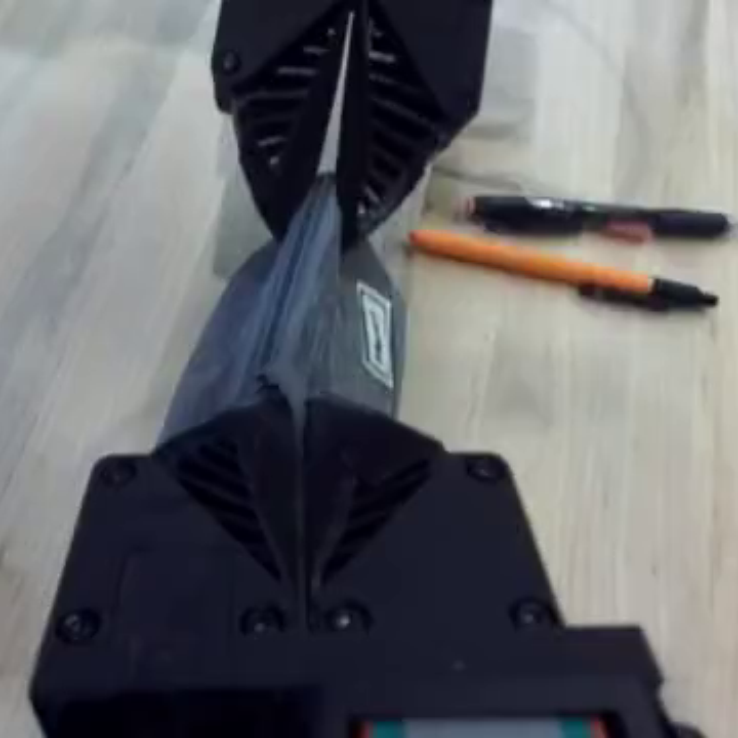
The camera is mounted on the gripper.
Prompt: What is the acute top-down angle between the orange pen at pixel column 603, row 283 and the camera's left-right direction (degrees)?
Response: 9 deg

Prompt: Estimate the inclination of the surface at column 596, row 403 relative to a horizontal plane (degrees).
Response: 0 deg

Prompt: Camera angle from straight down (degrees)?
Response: 26 deg

